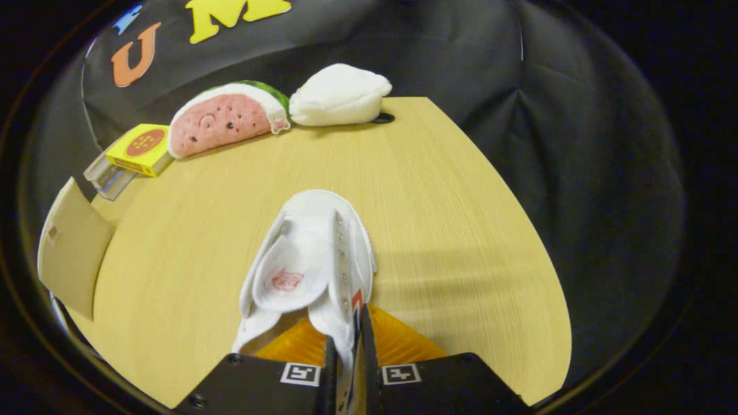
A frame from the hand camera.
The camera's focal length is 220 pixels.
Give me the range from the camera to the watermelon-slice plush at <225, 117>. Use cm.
33cm
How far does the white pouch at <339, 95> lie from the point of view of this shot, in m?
0.33m
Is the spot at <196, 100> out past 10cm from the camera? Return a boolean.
true
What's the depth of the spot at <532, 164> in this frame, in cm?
60cm
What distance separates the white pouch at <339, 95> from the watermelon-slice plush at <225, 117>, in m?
0.23m
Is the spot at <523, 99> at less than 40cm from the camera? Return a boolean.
false
